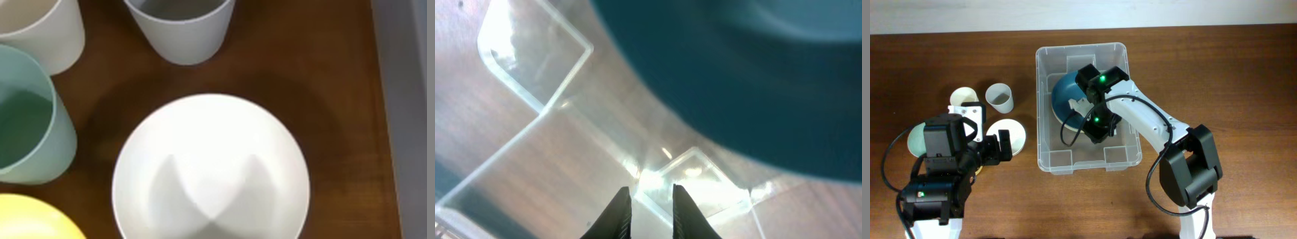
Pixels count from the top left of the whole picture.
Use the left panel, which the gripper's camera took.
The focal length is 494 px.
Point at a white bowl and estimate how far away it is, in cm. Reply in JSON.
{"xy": [209, 189], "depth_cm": 34.4}
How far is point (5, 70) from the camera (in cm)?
30.0
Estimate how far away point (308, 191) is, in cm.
30.4
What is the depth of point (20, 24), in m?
0.356
